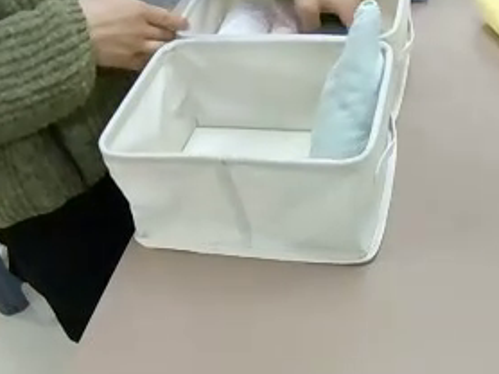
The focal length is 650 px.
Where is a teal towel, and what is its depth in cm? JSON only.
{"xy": [349, 99], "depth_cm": 64.7}
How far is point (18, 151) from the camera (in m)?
0.70
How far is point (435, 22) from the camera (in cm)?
97.9
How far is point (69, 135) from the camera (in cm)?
74.1
